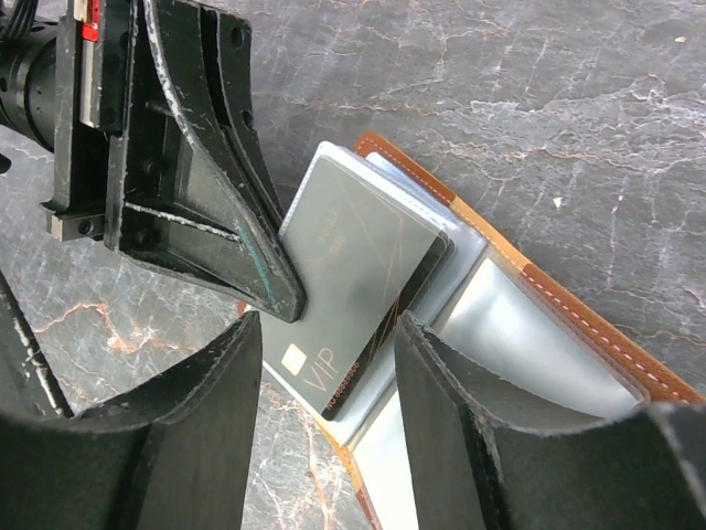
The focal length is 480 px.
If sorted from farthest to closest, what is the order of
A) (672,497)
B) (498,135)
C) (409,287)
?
(498,135), (409,287), (672,497)

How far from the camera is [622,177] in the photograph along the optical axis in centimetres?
17.5

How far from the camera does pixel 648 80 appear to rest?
182 millimetres

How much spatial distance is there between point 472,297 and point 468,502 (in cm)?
8.6

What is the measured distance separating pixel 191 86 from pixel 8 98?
95 millimetres

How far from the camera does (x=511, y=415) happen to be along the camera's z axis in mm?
72

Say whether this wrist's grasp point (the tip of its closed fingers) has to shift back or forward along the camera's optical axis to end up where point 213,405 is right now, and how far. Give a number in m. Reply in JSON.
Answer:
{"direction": "back", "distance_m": 0.064}

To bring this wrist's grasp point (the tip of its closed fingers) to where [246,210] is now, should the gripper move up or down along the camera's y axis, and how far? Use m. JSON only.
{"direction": "up", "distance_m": 0.037}

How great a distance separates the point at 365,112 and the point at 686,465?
0.222 meters

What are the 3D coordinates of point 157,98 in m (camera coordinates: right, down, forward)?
(-0.072, -0.061, 0.172)

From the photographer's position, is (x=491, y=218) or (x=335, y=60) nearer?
(x=491, y=218)

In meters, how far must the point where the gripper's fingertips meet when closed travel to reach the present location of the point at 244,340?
0.039

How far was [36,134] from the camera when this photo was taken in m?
0.198

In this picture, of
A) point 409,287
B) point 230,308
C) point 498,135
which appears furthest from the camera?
point 230,308

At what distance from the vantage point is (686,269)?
157 mm

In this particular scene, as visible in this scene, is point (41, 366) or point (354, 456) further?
point (41, 366)

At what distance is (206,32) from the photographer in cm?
17.8

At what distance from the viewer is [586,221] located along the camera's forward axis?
175 mm

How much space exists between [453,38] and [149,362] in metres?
0.221

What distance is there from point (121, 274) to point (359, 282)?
0.582 feet

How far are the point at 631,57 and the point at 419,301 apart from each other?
5.09 inches

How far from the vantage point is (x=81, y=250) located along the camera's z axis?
0.300 meters

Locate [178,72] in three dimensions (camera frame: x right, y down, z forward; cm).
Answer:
(-6.1, -6.7, 16.3)

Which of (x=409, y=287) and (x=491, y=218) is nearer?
(x=409, y=287)

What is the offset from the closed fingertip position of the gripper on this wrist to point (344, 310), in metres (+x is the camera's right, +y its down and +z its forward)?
(0.005, -0.001, 0.021)

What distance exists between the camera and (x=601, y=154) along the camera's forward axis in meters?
0.180

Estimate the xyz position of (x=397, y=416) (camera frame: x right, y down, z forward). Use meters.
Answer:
(0.016, 0.054, 0.171)
